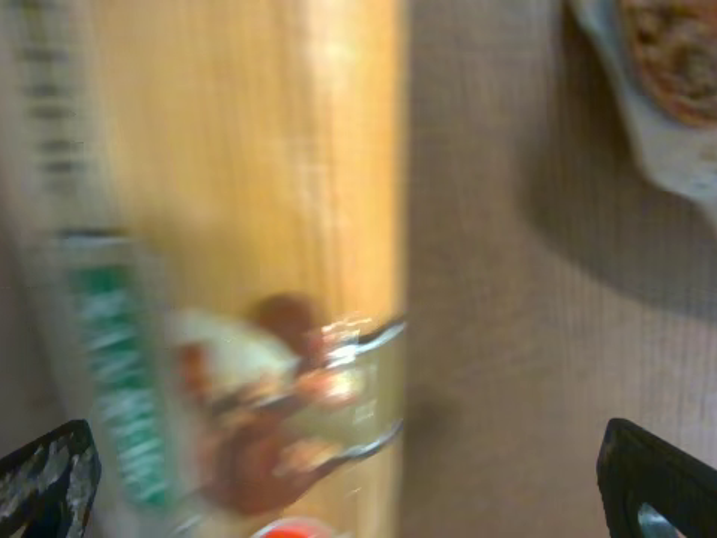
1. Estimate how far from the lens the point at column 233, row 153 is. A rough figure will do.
The camera is 87 mm from the point at column 233, row 153.
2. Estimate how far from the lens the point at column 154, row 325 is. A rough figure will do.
The camera is 100 mm from the point at column 154, row 325.
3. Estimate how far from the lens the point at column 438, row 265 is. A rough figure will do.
The camera is 126 mm from the point at column 438, row 265.
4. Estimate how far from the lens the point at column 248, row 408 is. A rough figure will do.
The camera is 105 mm from the point at column 248, row 408.
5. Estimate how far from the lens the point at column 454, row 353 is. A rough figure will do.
The camera is 136 mm from the point at column 454, row 353.
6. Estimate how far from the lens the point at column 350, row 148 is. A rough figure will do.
The camera is 92 mm from the point at column 350, row 148.
